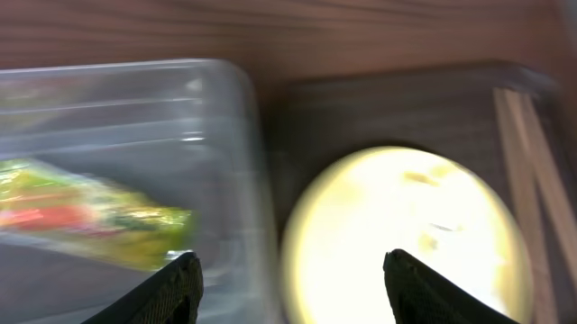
The camera is separated from the surface at <62, 22> by 23.9 cm.
From the viewpoint of this photo, the surface at <94, 285> is 20.2 cm away.
Of the surface at <127, 85> and the surface at <444, 55>, the one farther from the camera is the surface at <444, 55>.
